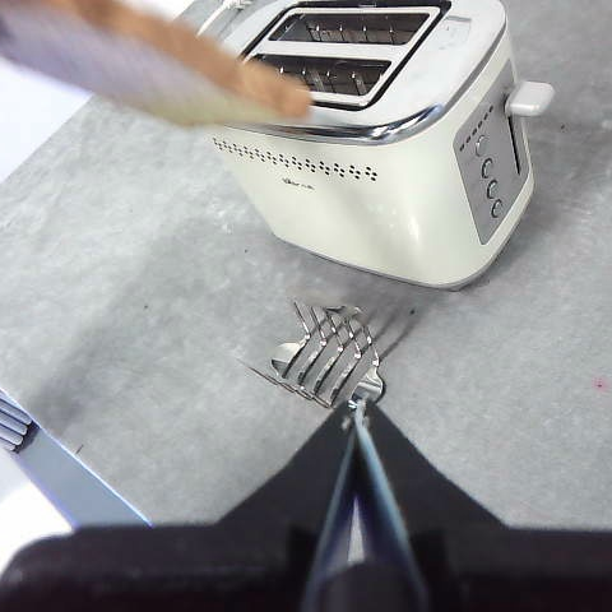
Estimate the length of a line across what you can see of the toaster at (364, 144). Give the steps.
Actual span ≈ 24.5 cm
Opposite edges: (213, 144), (527, 144)
Span in the image = 527 - 213 = 314 px
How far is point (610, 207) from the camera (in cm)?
47.4
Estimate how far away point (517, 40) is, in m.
0.65
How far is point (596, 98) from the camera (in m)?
0.55
